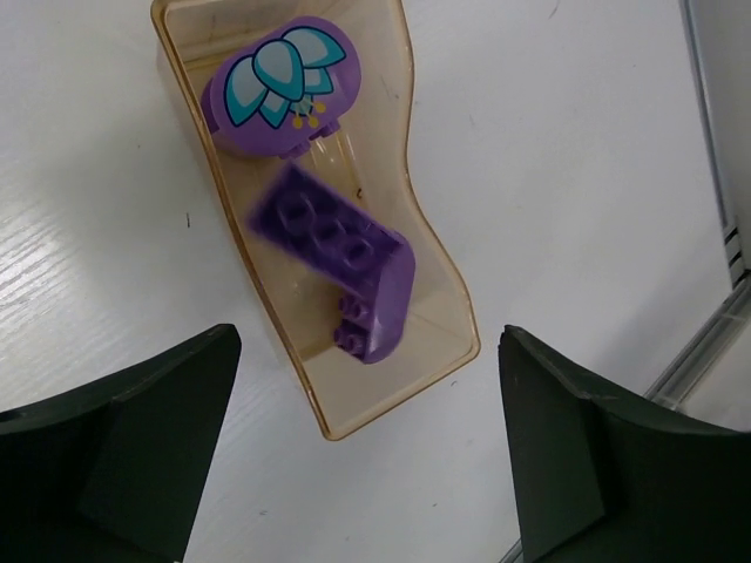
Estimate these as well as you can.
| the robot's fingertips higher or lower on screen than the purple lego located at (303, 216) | lower |
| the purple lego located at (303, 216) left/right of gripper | left |
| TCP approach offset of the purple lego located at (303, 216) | 5.7 centimeters |
